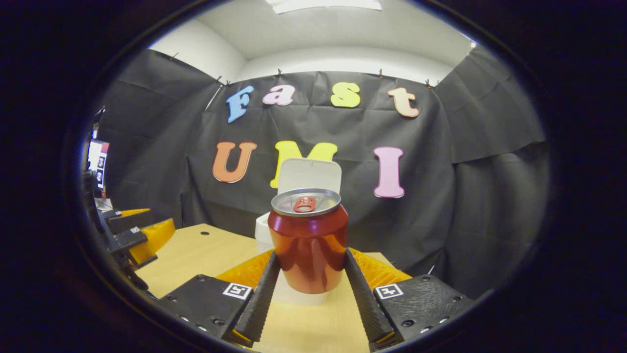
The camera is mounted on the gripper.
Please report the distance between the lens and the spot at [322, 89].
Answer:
89.0 cm.
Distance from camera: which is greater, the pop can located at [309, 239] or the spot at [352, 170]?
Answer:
The spot at [352, 170].
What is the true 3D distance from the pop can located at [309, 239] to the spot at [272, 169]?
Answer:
81.5 cm.
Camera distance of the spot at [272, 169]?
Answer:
86.3 cm.
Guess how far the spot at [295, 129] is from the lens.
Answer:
86.5 cm.
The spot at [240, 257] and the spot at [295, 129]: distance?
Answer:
82.8 cm.
